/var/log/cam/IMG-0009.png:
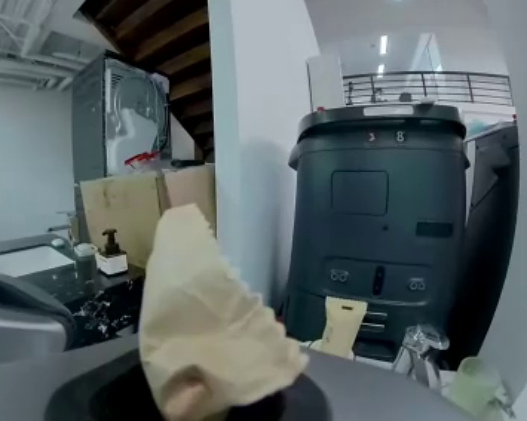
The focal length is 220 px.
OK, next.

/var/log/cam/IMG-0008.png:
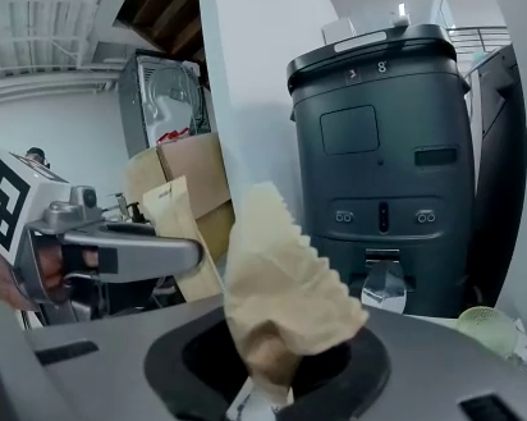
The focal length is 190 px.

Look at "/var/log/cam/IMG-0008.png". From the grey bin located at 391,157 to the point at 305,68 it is 33 centimetres.
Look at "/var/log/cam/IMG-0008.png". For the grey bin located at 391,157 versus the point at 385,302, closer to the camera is the point at 385,302.
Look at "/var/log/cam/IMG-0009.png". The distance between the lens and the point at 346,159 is 66 centimetres.
